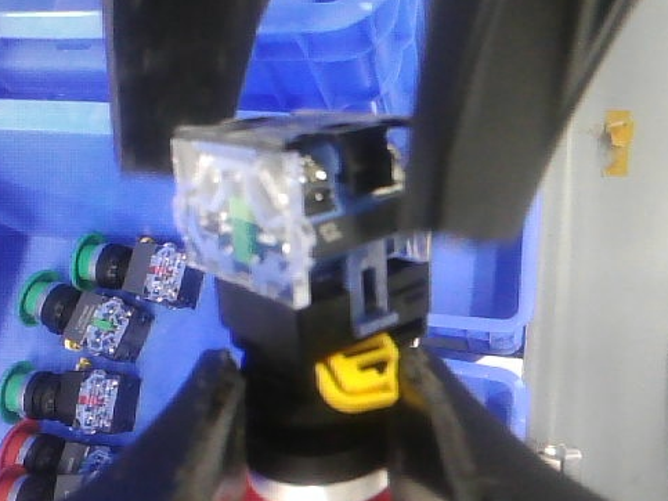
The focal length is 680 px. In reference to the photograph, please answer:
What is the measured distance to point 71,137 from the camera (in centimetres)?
30.0

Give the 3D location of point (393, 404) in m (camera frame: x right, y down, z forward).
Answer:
(0.010, 0.025, 0.113)

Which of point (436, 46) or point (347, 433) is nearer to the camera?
point (436, 46)

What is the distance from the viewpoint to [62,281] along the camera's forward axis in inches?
17.89

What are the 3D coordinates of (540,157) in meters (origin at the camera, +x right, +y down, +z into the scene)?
(0.027, -0.012, 0.090)

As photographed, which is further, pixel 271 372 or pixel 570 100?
pixel 271 372

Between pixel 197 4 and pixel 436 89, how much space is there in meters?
0.075

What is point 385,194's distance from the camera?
105 millimetres

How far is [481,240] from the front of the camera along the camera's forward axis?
8.7 cm

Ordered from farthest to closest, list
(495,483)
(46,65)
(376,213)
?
(46,65) → (376,213) → (495,483)

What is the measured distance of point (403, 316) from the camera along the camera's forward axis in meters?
0.114

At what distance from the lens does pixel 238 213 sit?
10.6 cm

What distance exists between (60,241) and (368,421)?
0.403 meters

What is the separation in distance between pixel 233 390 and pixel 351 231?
3.2 centimetres

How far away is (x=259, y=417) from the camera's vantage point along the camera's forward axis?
119mm

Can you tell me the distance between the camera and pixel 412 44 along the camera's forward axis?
0.366 metres

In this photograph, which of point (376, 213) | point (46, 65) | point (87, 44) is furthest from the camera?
point (46, 65)

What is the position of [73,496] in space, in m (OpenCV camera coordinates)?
(-0.029, 0.027, 0.075)

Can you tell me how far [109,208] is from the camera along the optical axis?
0.387 metres

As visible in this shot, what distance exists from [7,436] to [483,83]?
0.399 m

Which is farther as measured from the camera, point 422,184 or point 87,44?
point 87,44

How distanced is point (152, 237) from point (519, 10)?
0.374 m
